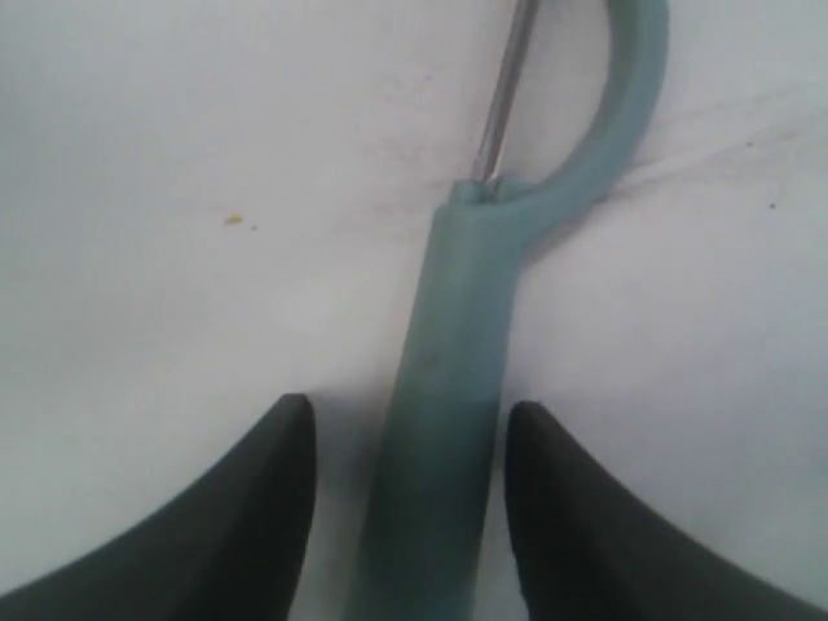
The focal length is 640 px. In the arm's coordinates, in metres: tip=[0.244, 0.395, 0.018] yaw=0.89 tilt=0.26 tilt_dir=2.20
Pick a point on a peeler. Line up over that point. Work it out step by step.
Peeler: pixel (456, 324)
Spot straight below the gripper: (420, 463)
Gap right in the picture ≈ 0.006 m
Gap up in the picture ≈ 0.026 m
Picture right, in the arm's axes = (cos(yaw), sin(yaw)) = (cos(0.89), sin(0.89)) = (0.629, 0.777)
Picture up, in the arm's axes = (-sin(yaw), cos(yaw)) = (-0.777, 0.629)
Move = gap right × picture right + gap up × picture up = 0.006 × (0.629, 0.777) + 0.026 × (-0.777, 0.629) = (-0.016, 0.021) m
Target = tip + move = (0.244, 0.395) + (-0.016, 0.021) = (0.228, 0.416) m
Length of the move = √((-0.016)² + 0.021²) = 0.026 m
Lined up before the move (within 0.02 m)? 0.026 ≥ 0.02, so no
